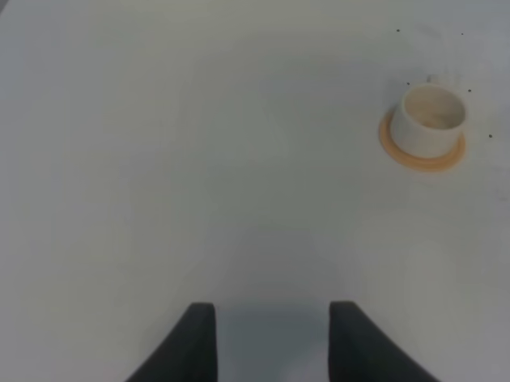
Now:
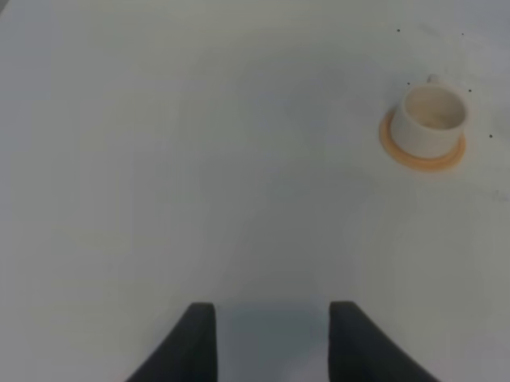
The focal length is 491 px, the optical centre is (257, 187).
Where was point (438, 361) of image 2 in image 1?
[438, 361]
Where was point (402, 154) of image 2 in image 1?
[402, 155]
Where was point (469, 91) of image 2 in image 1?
[469, 91]
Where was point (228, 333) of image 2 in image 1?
[228, 333]
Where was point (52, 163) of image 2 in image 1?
[51, 163]
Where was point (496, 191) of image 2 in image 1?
[496, 191]
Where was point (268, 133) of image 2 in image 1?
[267, 133]
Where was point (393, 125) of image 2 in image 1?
[392, 125]
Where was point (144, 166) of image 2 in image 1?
[143, 166]
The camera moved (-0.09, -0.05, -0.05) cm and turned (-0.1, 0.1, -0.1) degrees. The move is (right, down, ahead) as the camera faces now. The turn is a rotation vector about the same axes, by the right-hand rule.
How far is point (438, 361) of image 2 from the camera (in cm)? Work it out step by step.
Match in image 1: (438, 361)
Lens distortion: small
With the camera's turn undone = (438, 361) rotated by (0.1, -0.1, 0.1) degrees = (437, 360)
Parallax in x = 437 − 438 = -1 px, too small to triangulate
Estimated depth ≈ 32.7 cm
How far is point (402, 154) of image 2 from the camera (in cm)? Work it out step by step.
Match in image 1: (402, 155)
Lens distortion: small
With the camera's turn undone = (402, 155) rotated by (0.1, -0.1, 0.1) degrees = (401, 154)
Parallax in x = 401 − 402 = -1 px, too small to triangulate
Estimated depth ≈ 41.4 cm
